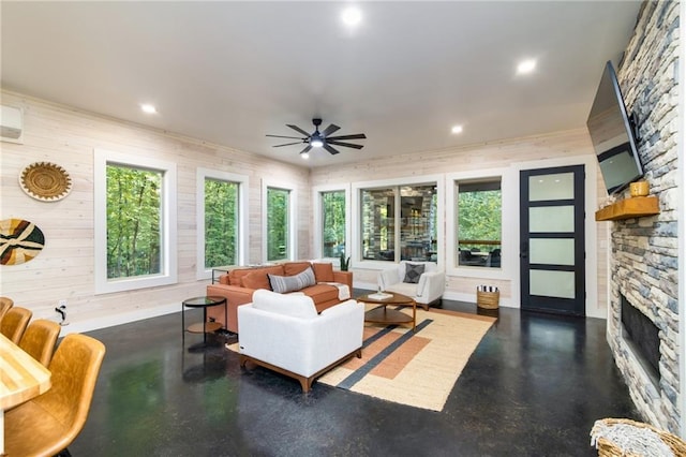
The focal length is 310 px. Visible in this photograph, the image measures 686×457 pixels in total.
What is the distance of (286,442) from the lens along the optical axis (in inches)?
81.0

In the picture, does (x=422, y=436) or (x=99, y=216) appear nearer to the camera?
(x=422, y=436)

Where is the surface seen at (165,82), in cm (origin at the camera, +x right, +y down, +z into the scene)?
(-195, -161, 344)

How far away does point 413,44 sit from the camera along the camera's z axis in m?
2.74

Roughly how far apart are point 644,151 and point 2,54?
18.1ft

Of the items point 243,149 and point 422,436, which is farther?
point 243,149

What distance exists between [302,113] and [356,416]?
364 cm

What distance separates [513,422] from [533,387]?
651 mm

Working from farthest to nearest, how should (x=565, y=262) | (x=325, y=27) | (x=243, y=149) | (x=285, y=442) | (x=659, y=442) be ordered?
1. (x=243, y=149)
2. (x=565, y=262)
3. (x=325, y=27)
4. (x=285, y=442)
5. (x=659, y=442)

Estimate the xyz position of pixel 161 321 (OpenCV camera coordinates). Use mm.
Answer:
(-2728, 1392, 4703)

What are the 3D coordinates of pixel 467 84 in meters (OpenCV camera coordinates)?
(1.39, -1.60, 3.49)

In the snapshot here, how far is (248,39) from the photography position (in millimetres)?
2668

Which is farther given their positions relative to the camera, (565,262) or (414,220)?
(414,220)

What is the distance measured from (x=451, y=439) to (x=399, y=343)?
1680 millimetres

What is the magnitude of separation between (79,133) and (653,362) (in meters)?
6.51

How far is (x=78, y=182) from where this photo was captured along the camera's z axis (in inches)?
165

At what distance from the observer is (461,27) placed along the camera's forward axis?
2.52 m

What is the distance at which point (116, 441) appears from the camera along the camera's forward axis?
207cm

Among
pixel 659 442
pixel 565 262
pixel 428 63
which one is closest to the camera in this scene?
pixel 659 442

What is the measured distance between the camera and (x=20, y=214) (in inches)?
146

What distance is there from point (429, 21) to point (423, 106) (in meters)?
1.72

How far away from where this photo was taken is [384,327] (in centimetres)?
437

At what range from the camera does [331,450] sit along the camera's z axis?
78.3 inches
